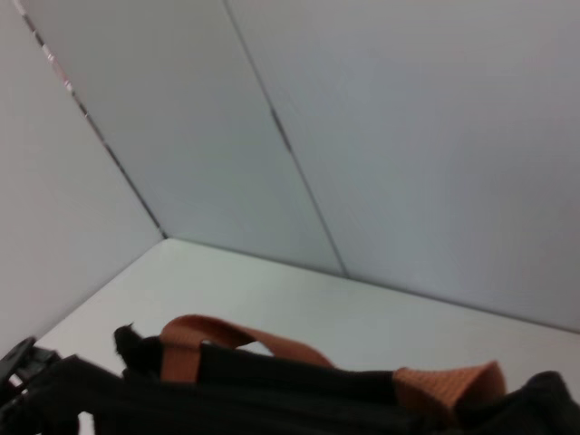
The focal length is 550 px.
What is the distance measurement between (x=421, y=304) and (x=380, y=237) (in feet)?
0.27

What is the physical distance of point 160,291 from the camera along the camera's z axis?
806 millimetres

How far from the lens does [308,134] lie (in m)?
0.55

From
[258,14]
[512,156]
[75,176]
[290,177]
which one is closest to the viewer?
[512,156]

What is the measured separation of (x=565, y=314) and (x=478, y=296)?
0.264ft

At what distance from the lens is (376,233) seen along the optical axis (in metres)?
0.57

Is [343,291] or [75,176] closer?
[343,291]

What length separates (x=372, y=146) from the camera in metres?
0.50

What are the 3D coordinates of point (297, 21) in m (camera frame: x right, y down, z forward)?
(0.001, -0.170, 0.474)

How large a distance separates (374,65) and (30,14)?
568 millimetres

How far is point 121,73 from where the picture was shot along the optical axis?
2.366 feet

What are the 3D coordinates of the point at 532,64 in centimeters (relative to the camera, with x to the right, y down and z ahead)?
(15.3, -10.0, 36.0)

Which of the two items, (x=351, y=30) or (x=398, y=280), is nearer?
(x=351, y=30)

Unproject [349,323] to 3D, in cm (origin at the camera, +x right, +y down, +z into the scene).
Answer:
(5.8, 11.4, 59.6)

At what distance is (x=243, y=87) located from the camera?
22.86 inches

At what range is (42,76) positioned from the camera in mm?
796

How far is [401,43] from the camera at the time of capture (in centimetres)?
41.3

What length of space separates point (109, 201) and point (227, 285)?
0.893 ft

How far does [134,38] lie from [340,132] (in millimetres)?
303

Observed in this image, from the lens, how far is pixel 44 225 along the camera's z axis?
2.715ft

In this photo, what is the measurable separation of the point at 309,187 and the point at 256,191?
0.10m

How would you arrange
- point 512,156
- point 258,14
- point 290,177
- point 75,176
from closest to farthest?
1. point 512,156
2. point 258,14
3. point 290,177
4. point 75,176
